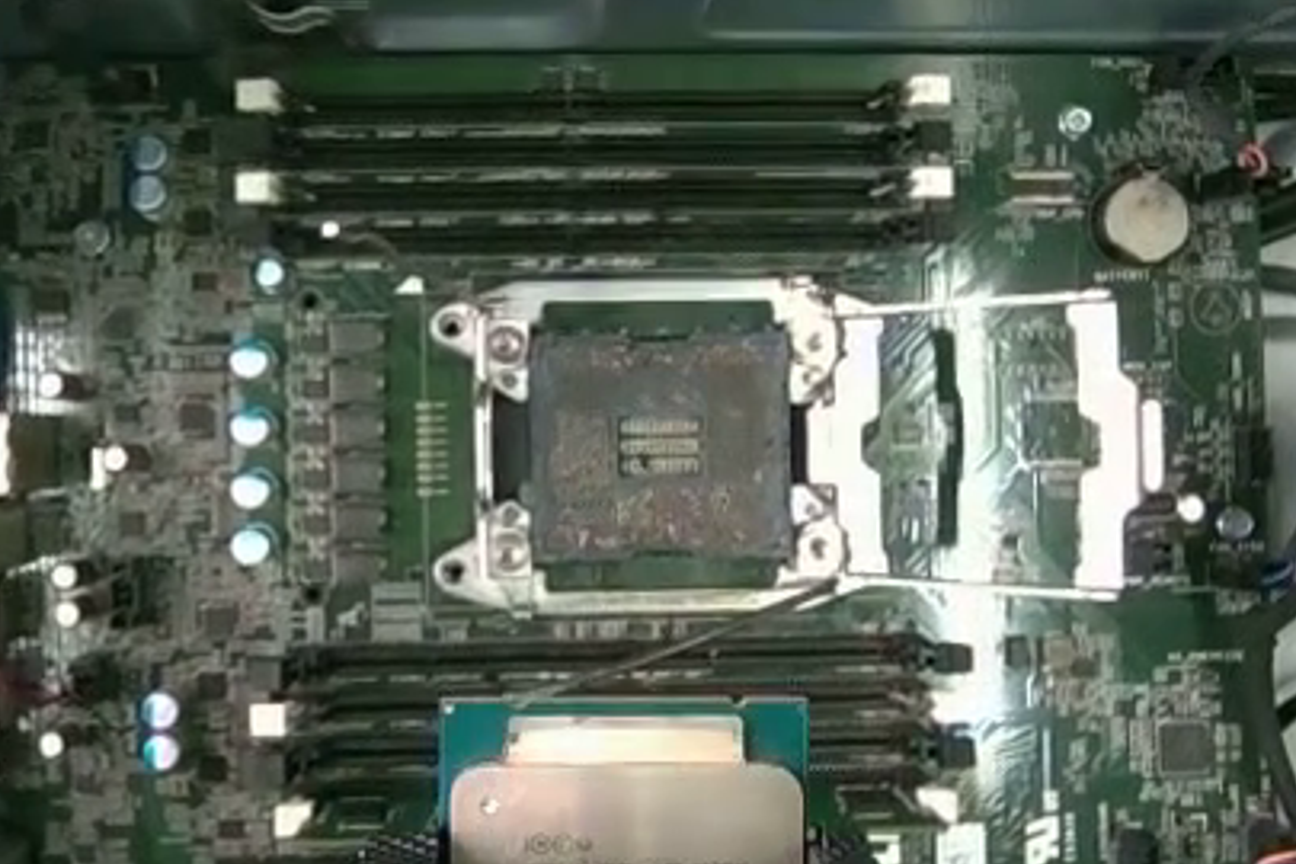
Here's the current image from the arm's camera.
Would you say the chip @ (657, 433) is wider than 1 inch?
yes
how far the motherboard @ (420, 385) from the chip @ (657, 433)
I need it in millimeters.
approx. 55 millimeters
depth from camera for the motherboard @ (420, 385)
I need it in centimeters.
approx. 29.0 centimeters
